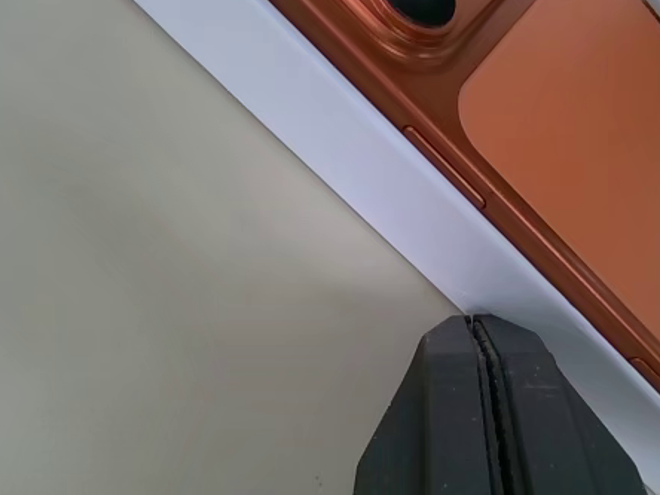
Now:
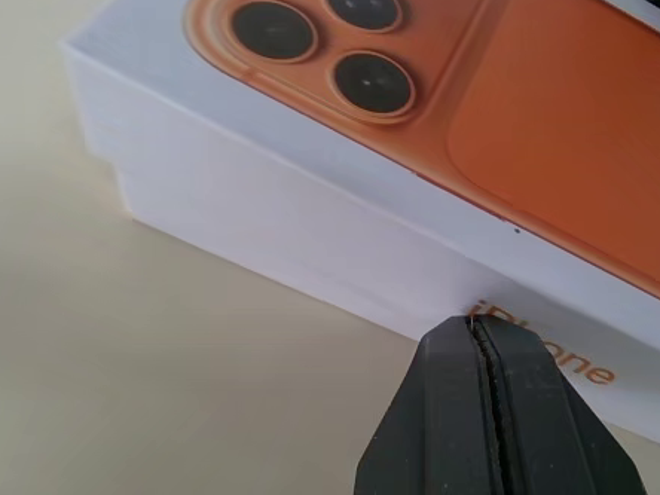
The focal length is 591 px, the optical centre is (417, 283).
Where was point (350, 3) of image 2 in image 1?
out of view
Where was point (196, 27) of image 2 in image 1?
out of view
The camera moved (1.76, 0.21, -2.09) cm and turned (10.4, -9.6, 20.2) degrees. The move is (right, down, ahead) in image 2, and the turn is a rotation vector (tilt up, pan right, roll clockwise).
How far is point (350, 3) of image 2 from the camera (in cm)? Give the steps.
Same point in image 1: out of view, so can't triangulate
Depth ≈ 9.9 cm
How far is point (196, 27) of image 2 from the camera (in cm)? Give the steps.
Same point in image 1: out of view, so can't triangulate
Depth ≈ 8.6 cm
